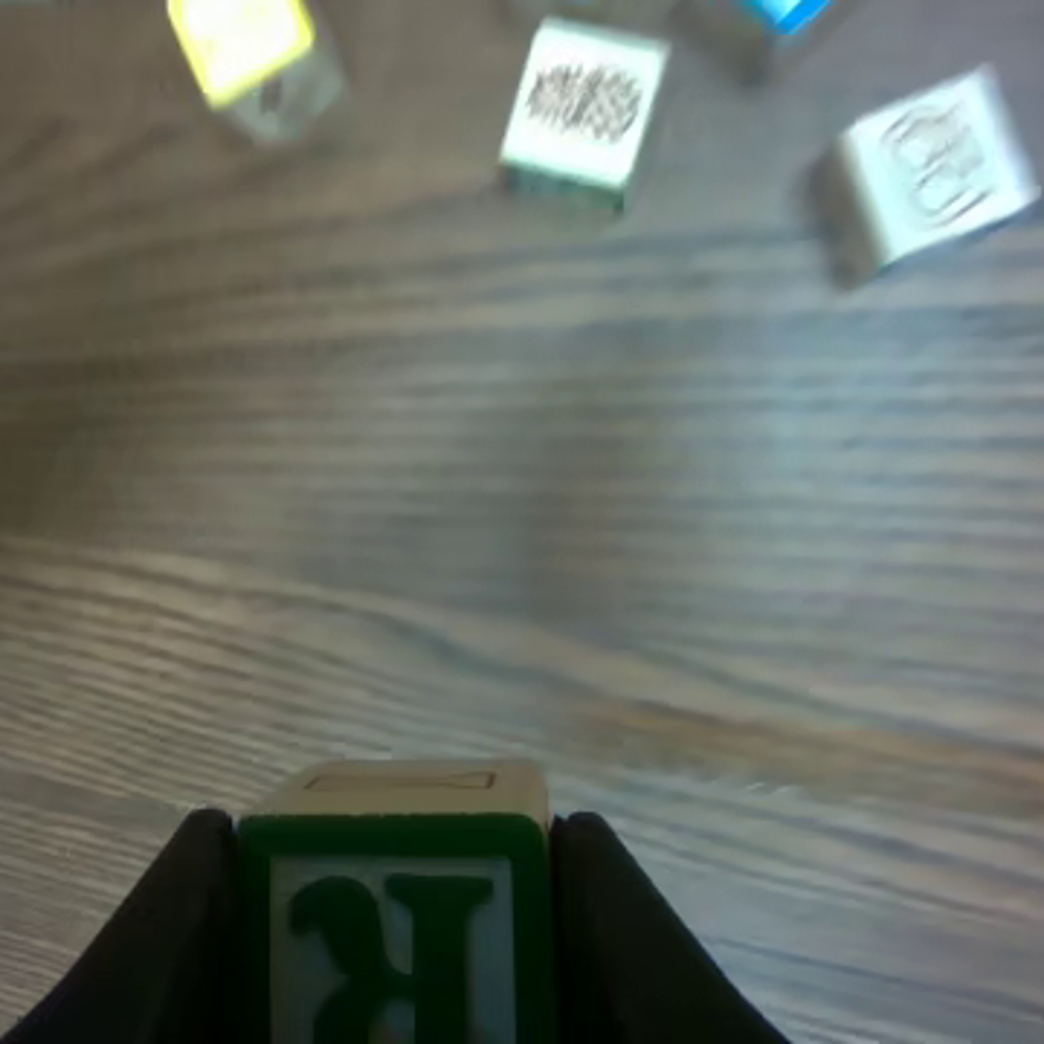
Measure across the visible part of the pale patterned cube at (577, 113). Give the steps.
Physical span ≈ 3.0 cm
Opposite edges: (515, 98), (647, 131)
Apparent span = √((647 - 515)² + (131 - 98)²) = 136 px
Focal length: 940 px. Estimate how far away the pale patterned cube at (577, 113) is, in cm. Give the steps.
Distance from the camera = focal length · physical span / apparent span = 940 · 3.0 / 136 = 20.7 cm
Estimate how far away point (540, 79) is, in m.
0.21
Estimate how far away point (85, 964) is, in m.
0.07
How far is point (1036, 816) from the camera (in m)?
0.22
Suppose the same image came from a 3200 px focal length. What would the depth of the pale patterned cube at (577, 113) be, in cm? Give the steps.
Distance from the camera = focal length · physical span / apparent span = 3200 · 3.0 / 136 = 70.6 cm
